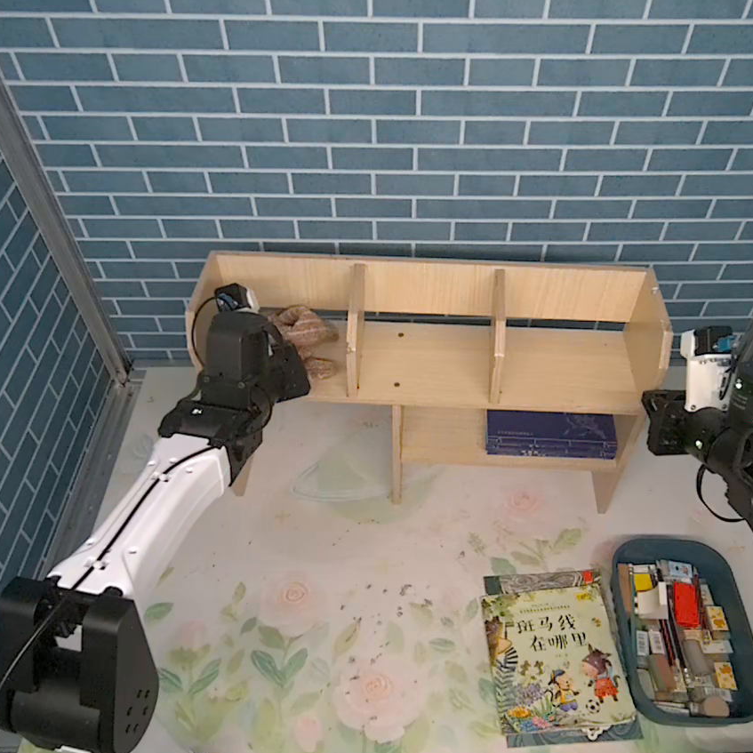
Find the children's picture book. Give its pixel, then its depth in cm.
(563, 681), 85.3 cm
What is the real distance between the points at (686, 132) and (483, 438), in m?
0.52
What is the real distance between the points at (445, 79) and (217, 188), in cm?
37.7
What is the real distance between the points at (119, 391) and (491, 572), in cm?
78.2
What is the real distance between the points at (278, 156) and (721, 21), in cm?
60.6
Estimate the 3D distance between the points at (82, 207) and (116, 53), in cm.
25.2
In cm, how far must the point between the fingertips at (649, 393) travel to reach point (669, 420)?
10.7
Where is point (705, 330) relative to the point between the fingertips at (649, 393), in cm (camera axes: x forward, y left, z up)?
-11.8, -1.7, 6.3
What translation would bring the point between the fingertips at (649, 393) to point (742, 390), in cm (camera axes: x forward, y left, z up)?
-20.0, -1.5, -0.6
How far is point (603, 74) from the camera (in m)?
0.86
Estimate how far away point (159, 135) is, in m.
0.93
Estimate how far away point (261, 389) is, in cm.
70.5
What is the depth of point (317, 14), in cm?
81.1
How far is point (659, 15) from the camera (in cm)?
81.2
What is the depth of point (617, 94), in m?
0.89
